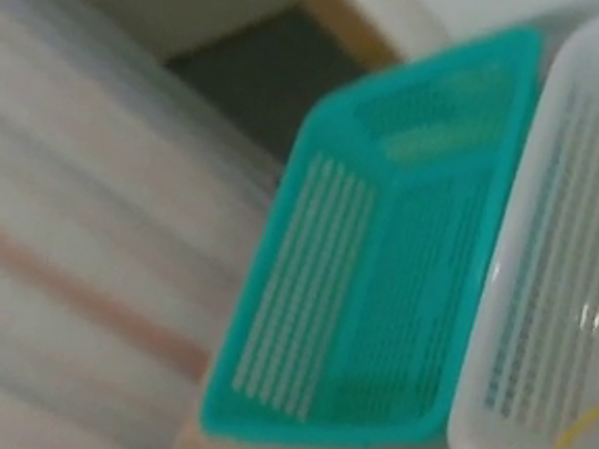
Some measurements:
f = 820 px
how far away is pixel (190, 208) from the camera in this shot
about 39.0 in
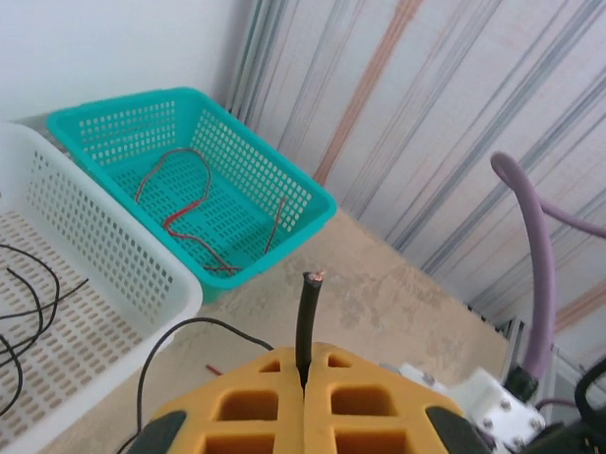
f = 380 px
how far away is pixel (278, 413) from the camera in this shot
about 2.5 in
